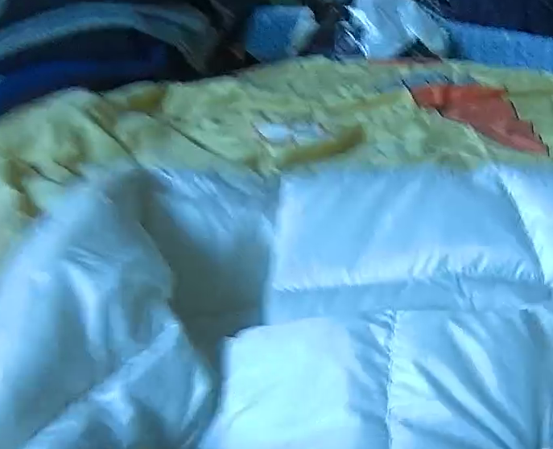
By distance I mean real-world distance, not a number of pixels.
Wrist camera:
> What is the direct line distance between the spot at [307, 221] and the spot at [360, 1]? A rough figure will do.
54cm
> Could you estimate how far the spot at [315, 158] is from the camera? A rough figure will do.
36cm
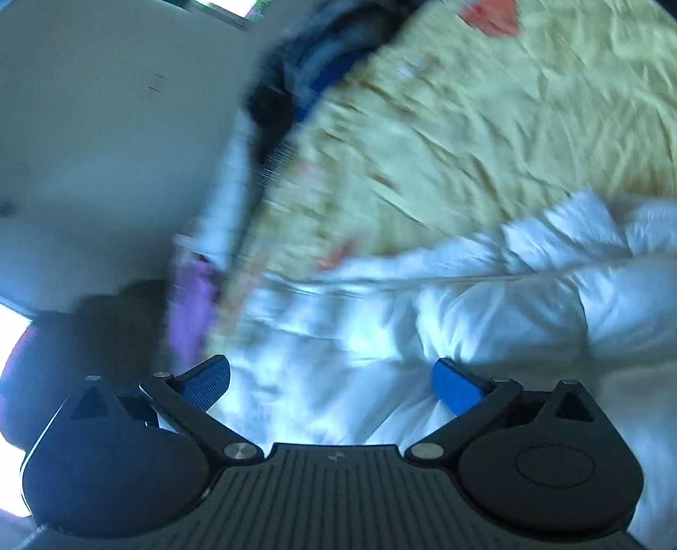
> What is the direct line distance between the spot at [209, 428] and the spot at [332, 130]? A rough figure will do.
48cm
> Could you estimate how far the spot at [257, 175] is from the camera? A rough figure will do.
86cm
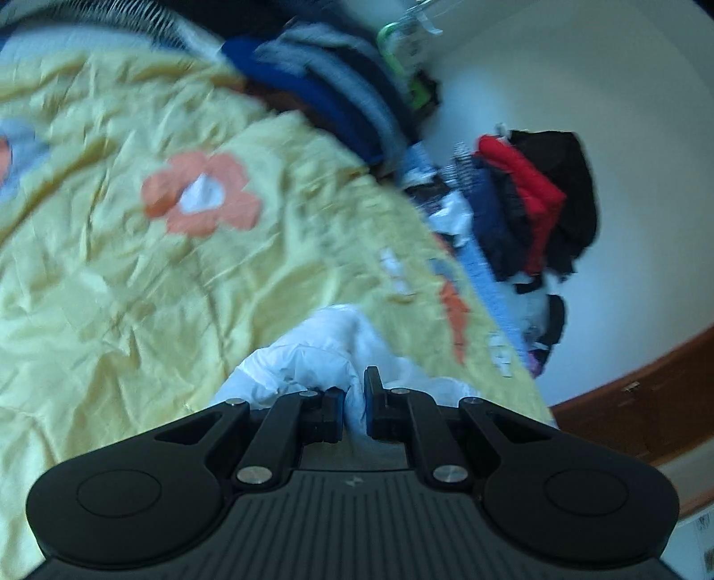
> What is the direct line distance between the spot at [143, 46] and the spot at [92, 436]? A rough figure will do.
38cm
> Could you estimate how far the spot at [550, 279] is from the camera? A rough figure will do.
155cm
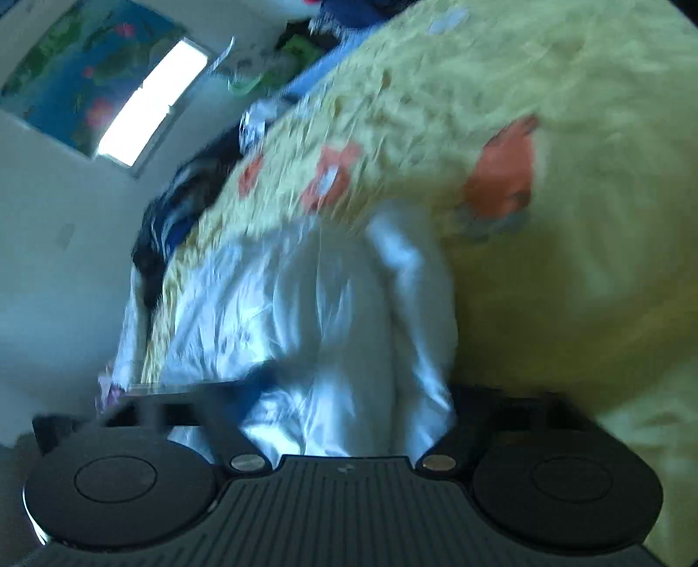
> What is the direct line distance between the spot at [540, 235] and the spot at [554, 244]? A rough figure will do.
1cm
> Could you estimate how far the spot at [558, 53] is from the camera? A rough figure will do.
14cm
